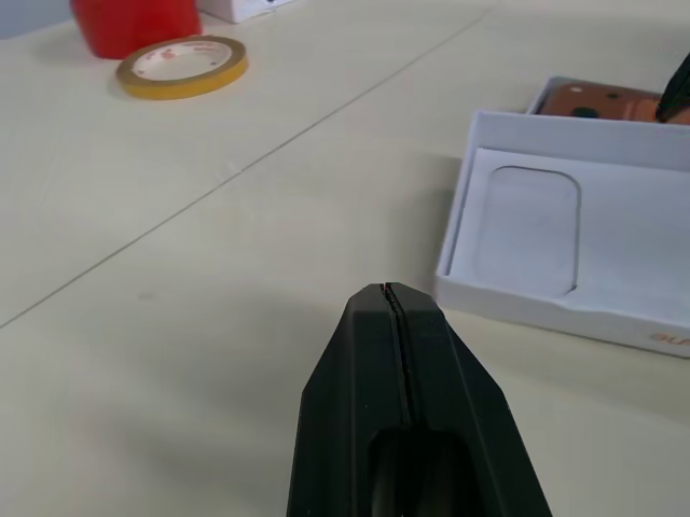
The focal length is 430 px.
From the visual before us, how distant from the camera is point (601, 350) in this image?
162 mm

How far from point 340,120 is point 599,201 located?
173mm

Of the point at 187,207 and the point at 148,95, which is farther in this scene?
the point at 148,95

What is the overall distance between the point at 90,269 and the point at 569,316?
0.732 ft

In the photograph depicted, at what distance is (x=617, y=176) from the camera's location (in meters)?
0.215

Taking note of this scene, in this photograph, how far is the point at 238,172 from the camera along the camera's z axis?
0.863 feet

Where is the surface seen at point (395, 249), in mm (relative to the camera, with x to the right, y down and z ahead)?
(24, -5, 207)

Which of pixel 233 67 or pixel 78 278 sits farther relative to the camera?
pixel 233 67

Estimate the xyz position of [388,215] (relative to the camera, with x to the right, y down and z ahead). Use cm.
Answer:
(2.3, -2.3, 22.5)

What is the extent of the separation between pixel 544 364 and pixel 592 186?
0.105m

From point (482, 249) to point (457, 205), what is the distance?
0.024 metres

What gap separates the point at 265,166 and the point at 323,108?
3.12 inches

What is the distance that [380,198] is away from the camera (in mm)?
235

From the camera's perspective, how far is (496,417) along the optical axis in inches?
2.39

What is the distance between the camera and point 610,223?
7.76 inches

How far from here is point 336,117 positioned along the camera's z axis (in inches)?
11.86

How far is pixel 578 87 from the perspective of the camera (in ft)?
0.863

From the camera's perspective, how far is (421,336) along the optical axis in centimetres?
7.1

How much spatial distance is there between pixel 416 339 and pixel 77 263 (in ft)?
0.698

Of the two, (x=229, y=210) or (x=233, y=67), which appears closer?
(x=229, y=210)

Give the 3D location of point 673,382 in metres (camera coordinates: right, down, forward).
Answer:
(0.119, 0.045, 0.152)
